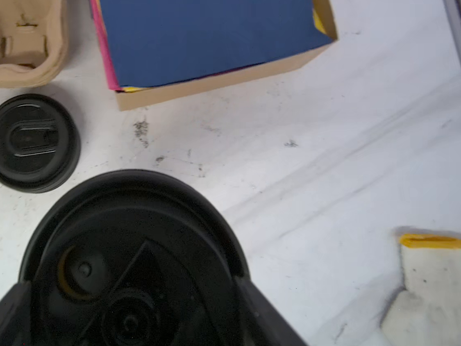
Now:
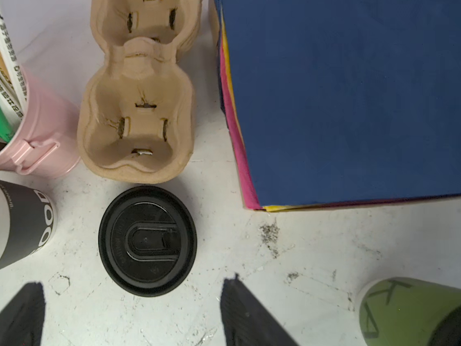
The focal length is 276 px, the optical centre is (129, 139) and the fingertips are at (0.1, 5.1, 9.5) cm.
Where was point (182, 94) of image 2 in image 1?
[54, 1]
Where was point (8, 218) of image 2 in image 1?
out of view
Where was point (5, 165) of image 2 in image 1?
out of view
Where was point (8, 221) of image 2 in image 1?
out of view
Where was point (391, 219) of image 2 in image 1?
[226, 104]
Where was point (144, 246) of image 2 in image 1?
[27, 144]
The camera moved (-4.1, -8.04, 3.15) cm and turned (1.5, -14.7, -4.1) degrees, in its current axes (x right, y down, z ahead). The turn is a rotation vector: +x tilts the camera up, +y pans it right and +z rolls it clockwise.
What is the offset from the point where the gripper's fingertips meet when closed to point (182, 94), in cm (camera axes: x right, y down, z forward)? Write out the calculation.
Match in image 1: (54, 1)
Lens distortion: small, but non-square pixels can throw off triangulation
Depth ≈ 24.0 cm
Right of the camera ≈ 4.6 cm
Down from the camera ≈ -3.7 cm
From the fingertips = (right, down, depth) - fingertips = (4.6, -3.7, 24.0) - (0.1, 5.1, 9.5) = (4.5, -8.8, 14.5) cm
Between the fingers? no
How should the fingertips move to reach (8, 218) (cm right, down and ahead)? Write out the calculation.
Match in image 1: out of view, so can't triangulate
Depth ≈ 21.9 cm
Right of the camera ≈ -9.6 cm
Down from the camera ≈ 5.9 cm
From the fingertips = (right, down, depth) - fingertips = (-9.6, 5.9, 21.9) - (0.1, 5.1, 9.5) = (-9.7, 0.8, 12.4) cm
Between the fingers? no
